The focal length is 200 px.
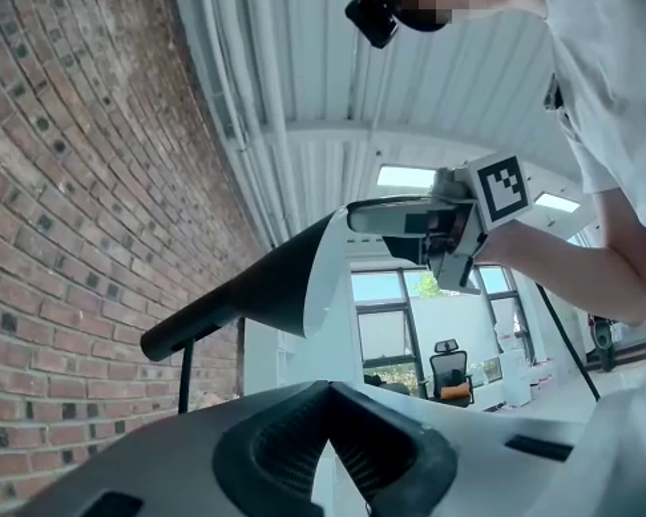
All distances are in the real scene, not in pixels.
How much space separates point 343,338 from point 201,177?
2.39 meters

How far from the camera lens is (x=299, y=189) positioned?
224.7 cm

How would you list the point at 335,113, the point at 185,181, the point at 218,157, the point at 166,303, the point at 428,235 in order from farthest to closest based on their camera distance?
the point at 335,113
the point at 218,157
the point at 185,181
the point at 166,303
the point at 428,235

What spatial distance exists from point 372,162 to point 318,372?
2.54m

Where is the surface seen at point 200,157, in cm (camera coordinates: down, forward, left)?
(-59.8, 101.1, 70.4)

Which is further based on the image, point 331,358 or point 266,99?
point 331,358

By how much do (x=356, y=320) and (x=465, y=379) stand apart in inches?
64.02

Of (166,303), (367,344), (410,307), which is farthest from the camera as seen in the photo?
(410,307)

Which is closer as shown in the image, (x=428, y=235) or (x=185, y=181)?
(x=428, y=235)

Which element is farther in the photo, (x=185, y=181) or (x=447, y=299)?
(x=447, y=299)

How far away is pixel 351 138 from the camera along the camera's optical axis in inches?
60.16

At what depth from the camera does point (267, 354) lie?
129.6 centimetres

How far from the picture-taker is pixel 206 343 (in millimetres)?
949

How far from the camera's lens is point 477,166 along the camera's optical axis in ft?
0.49

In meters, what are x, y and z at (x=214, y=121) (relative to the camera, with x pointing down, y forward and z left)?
(-0.951, 1.158, 0.731)

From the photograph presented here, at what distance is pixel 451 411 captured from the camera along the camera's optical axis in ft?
0.18

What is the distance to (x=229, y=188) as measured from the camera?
1449 mm

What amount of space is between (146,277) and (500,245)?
949 millimetres

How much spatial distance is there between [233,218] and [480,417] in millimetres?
1689

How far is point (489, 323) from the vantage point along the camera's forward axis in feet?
9.52

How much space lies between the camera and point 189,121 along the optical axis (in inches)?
33.86

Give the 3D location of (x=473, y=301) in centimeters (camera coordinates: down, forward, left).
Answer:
(73.3, 314.2, -280.0)

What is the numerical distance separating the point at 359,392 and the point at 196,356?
1.07 meters
